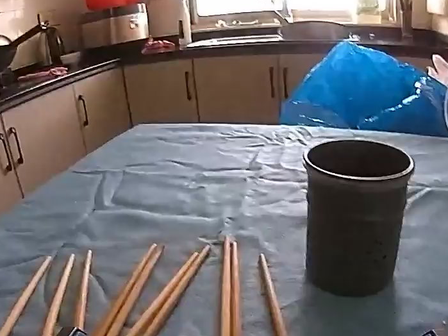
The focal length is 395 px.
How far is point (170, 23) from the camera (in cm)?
202.5
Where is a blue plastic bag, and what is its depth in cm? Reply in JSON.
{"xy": [364, 91], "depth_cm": 85.9}
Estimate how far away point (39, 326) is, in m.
0.273
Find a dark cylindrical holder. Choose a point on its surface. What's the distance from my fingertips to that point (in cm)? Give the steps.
Where the fingertips would meet: pixel (255, 325), depth ~ 12.9 cm
Dark cylindrical holder: pixel (356, 216), depth ~ 25.9 cm
Ahead = object depth - fingertip depth = 25.9 - 12.9 = 13.0 cm
Right of the fingertips ~ 6.8 cm
Down from the fingertips ~ -3.7 cm
Total distance = sqrt(ahead**2 + right**2 + down**2) = sqrt(13.0**2 + 6.8**2 + (-3.7)**2) = 15.1 cm
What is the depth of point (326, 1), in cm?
188.1
